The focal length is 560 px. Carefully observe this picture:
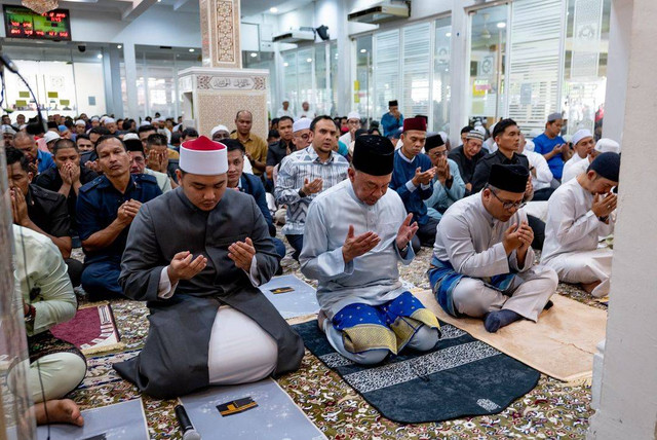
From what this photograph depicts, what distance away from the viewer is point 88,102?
15.6 m

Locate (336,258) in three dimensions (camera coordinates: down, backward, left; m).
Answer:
(0.18, -2.54, -0.04)

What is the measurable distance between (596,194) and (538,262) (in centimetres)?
89

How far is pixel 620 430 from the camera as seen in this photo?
1661 millimetres

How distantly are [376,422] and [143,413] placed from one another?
89cm

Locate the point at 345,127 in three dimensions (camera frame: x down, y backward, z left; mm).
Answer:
(-1597, -9648, -294)

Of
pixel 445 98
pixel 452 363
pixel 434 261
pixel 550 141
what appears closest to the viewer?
pixel 452 363

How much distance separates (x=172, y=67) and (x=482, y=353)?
51.9ft

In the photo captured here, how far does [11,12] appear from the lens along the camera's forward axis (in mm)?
11461

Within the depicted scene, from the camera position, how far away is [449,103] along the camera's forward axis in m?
9.55

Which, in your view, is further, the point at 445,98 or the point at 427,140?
the point at 445,98

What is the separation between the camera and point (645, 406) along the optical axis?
1581mm

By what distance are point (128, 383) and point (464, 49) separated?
25.6ft

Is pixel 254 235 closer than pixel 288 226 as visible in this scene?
Yes

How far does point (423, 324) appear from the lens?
2.58 m

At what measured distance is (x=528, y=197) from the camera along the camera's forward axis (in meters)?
4.18

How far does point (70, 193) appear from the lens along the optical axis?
4.07 meters

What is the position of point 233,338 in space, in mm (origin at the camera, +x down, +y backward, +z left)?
(499, -2338, 400)

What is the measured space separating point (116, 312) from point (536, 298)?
2.41 m

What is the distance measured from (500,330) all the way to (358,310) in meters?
0.82

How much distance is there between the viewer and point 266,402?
2201 millimetres

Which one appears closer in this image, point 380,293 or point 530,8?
point 380,293

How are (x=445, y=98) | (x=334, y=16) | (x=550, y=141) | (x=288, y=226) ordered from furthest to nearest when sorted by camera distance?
(x=334, y=16) > (x=445, y=98) > (x=550, y=141) > (x=288, y=226)
